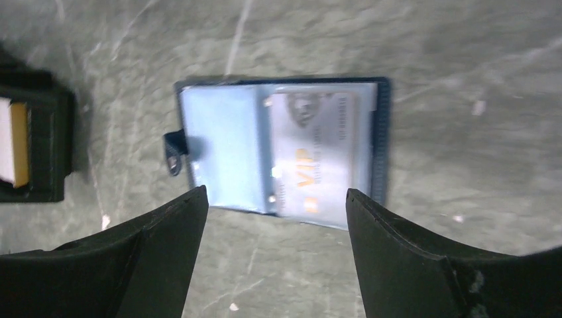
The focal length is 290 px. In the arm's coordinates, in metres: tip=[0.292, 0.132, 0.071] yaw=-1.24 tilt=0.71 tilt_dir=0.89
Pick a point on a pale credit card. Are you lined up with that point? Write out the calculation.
Pale credit card: pixel (313, 116)
Going straight down, the gripper lands at: (307, 167)
Gap right in the image ≈ 0.003 m
Gap up in the image ≈ 0.034 m
Image right, in the arm's axes = (cos(yaw), sin(yaw)) = (cos(-1.24), sin(-1.24)) = (0.325, -0.946)
Image up, in the arm's axes = (-sin(yaw), cos(yaw)) = (0.946, 0.325)
Move = gap right × image right + gap up × image up = 0.003 × (0.325, -0.946) + 0.034 × (0.946, 0.325) = (0.033, 0.008) m
Goal = tip + move = (0.292, 0.132) + (0.033, 0.008) = (0.325, 0.140) m
Distance to move = √(0.033² + 0.008²) = 0.034 m
Lined up (within 0.02 m)? 0.034 ≥ 0.02, so no
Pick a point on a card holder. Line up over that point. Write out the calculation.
Card holder: pixel (281, 139)
Going straight down, the gripper lands at: (307, 167)
Gap right in the image ≈ -0.019 m
Gap up in the image ≈ 0.017 m
Image right, in the arm's axes = (cos(yaw), sin(yaw)) = (cos(-1.24), sin(-1.24)) = (0.325, -0.946)
Image up, in the arm's axes = (-sin(yaw), cos(yaw)) = (0.946, 0.325)
Move = gap right × image right + gap up × image up = -0.019 × (0.325, -0.946) + 0.017 × (0.946, 0.325) = (0.010, 0.023) m
Goal = tip + move = (0.292, 0.132) + (0.010, 0.023) = (0.302, 0.155) m
Distance to move = √(0.010² + 0.023²) = 0.025 m
Lined up already (within 0.02 m)? 0.025 ≥ 0.02, so no
